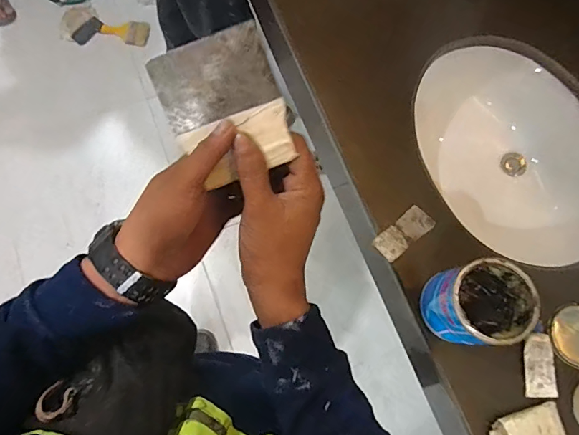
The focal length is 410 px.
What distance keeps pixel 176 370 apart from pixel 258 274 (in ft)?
0.338

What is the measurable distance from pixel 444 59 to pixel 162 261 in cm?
78.1

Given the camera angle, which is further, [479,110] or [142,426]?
[479,110]

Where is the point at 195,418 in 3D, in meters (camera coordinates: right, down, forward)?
(-0.071, 0.152, 0.306)

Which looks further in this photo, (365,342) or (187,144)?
(365,342)

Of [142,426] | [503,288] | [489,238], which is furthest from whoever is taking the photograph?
[489,238]

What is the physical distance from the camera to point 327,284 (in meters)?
1.480

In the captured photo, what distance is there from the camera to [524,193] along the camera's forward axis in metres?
0.921

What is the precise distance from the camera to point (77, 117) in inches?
73.40

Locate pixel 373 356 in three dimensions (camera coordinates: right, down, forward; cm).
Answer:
(28.4, 47.3, 140.4)

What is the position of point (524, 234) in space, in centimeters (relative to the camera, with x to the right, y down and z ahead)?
(48.3, 3.7, 87.0)

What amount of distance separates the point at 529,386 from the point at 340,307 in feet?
2.819

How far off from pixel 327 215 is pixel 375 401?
64.5 centimetres

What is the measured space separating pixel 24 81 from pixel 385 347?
1.887m

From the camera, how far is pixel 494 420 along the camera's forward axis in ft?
1.981

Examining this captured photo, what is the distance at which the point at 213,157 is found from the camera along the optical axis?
312mm

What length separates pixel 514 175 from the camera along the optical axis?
36.75 inches

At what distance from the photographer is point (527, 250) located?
33.31 inches

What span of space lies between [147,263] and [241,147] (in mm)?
112

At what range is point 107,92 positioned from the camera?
1.851 m

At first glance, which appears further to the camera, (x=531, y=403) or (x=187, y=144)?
(x=531, y=403)

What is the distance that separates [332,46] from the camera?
36.47 inches

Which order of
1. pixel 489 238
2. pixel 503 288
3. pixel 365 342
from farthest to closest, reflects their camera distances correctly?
pixel 365 342
pixel 489 238
pixel 503 288
